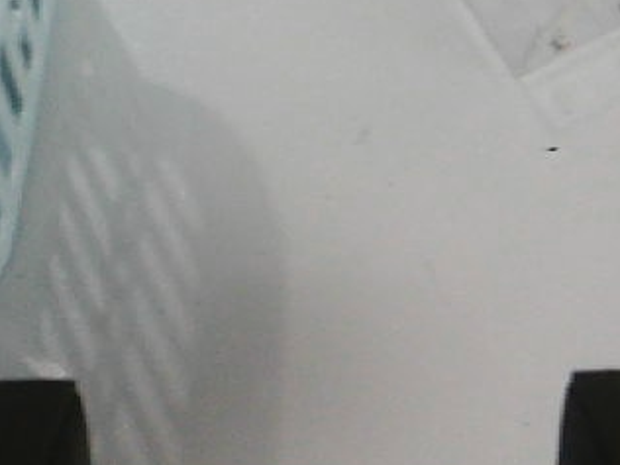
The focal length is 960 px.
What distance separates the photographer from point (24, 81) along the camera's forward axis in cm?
31.6

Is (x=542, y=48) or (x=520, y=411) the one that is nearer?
(x=520, y=411)

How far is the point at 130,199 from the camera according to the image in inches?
13.73

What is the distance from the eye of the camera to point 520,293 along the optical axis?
1.136 ft

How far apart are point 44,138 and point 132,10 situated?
61 mm

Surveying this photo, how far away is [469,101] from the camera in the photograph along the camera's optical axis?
0.366 metres

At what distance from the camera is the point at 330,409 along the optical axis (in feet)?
1.089

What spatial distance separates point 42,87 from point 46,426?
0.919ft

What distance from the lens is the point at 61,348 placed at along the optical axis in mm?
333

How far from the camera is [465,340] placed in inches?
13.41

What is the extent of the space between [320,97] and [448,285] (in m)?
0.085

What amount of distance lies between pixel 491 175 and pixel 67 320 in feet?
0.529

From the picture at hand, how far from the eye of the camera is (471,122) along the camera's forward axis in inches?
14.32

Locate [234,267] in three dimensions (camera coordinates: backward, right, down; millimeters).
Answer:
(-344, -27, 13)

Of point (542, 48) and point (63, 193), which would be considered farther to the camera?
point (542, 48)

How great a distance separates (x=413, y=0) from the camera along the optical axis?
1.239 ft

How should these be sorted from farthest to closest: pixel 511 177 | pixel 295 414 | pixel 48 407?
pixel 511 177
pixel 295 414
pixel 48 407

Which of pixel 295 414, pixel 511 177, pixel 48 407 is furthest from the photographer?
pixel 511 177

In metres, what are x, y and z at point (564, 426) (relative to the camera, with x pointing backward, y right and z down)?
(-0.111, 0.029, 0.022)

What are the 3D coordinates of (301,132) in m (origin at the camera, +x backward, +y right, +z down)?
(-0.359, -0.003, -0.037)

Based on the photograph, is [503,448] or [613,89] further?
[613,89]

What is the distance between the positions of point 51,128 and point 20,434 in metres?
0.271

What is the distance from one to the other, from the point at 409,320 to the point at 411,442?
0.041 metres
